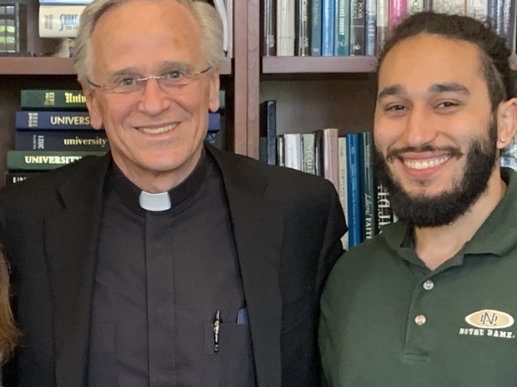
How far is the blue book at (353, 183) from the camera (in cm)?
209.0
